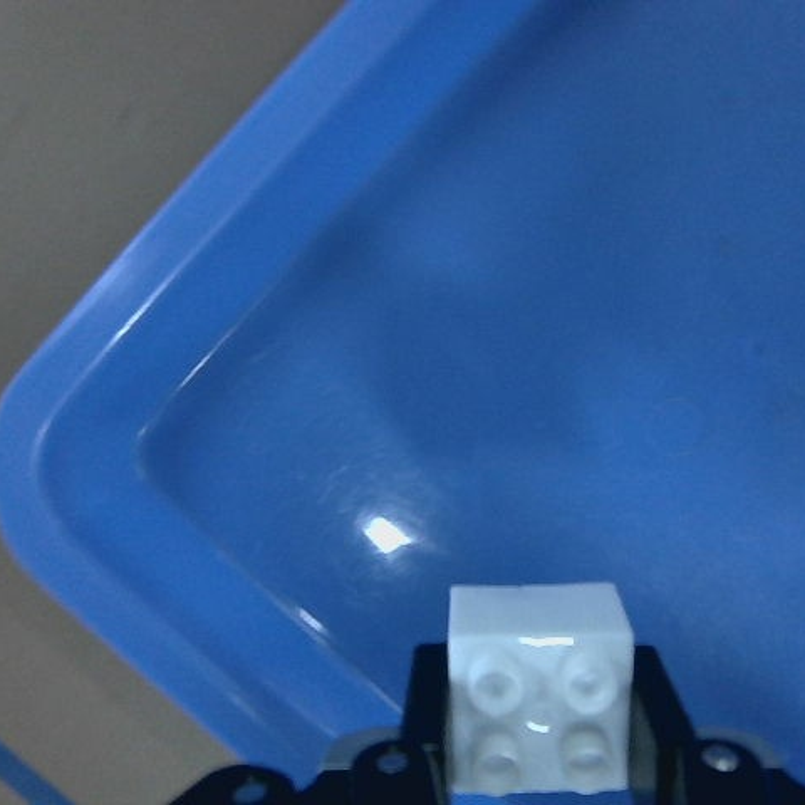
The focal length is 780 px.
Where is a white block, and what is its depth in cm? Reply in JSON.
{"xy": [542, 653], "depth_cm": 13.6}
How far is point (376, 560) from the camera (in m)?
0.224
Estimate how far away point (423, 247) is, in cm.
21.0
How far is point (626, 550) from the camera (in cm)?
22.1
